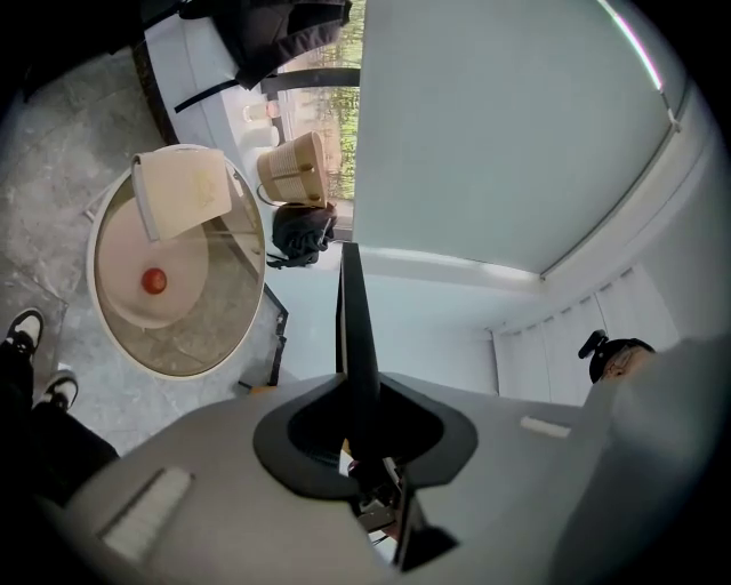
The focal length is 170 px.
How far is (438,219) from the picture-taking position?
90.3 centimetres

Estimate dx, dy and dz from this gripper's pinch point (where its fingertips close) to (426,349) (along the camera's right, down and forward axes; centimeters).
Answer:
(73.0, 62.0, 177.2)

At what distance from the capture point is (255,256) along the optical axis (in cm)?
65.6

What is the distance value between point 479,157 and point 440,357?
1.921 m

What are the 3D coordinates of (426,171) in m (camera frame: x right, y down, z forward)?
(0.287, -0.539, 0.662)

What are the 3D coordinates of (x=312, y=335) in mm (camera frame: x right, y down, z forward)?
(-570, 498, 1869)

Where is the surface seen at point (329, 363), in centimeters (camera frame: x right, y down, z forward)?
(-36.3, 79.0, 177.3)

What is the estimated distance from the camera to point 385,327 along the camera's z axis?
76.83 inches

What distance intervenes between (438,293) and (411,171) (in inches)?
33.21

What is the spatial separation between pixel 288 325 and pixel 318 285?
927mm

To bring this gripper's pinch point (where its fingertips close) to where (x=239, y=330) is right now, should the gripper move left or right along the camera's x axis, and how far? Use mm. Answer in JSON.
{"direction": "left", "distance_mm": 464}

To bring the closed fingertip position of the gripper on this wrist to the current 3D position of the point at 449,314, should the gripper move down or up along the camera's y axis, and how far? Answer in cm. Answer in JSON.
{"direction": "down", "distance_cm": 18.0}

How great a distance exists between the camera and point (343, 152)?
0.887 m

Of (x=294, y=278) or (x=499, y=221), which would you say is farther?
(x=294, y=278)

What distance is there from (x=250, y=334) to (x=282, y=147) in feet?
4.429

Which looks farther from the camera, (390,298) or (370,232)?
(390,298)

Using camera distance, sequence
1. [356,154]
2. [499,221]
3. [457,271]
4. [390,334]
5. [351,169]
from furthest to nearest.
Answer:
1. [390,334]
2. [457,271]
3. [351,169]
4. [499,221]
5. [356,154]

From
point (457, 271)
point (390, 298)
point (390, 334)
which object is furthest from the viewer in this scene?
point (390, 334)

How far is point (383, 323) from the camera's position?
75.60 inches

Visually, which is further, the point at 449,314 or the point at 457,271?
the point at 449,314

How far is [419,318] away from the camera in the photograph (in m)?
1.708

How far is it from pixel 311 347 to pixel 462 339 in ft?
5.959

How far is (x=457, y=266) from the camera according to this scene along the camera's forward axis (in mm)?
1171

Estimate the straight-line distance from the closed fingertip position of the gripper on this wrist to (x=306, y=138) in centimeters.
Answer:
75.6

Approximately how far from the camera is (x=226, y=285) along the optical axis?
1.982 ft

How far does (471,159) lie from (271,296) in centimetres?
175.6

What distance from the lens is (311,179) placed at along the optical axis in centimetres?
61.4
